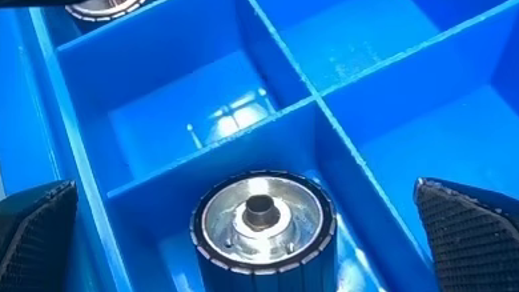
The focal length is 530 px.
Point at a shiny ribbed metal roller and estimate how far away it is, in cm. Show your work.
Position in the image: (265, 227)
Edges: (197, 250), (336, 250)
Apparent span = 336 - 197 = 139 px
Physical span ≈ 2.7 cm
Distance from the camera = focal length × physical span / apparent span = 530 × 2.7 / 139 = 10.3 cm
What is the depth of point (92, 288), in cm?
9.4
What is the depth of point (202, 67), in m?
0.157
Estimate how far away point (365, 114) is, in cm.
12.5
